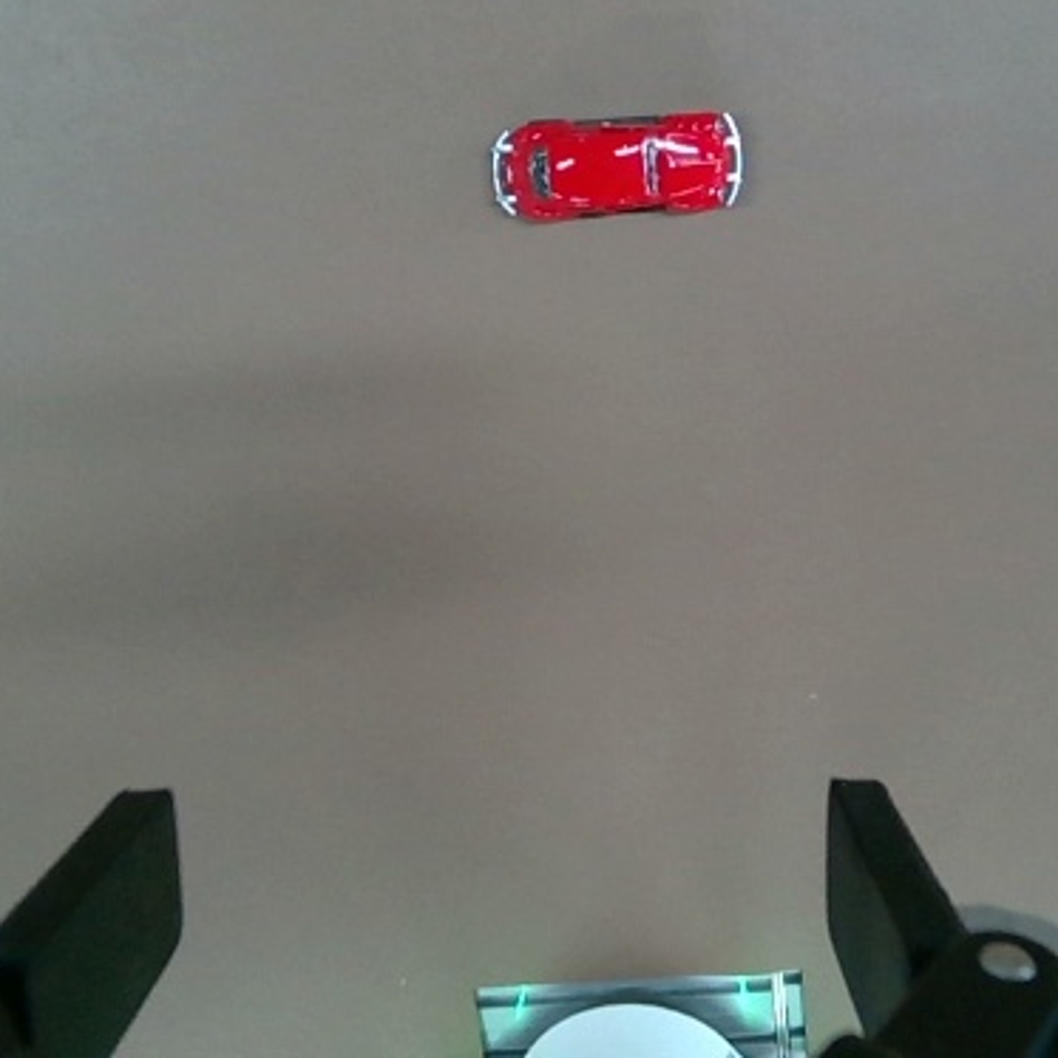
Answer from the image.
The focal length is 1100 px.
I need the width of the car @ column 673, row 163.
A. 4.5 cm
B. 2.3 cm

A.

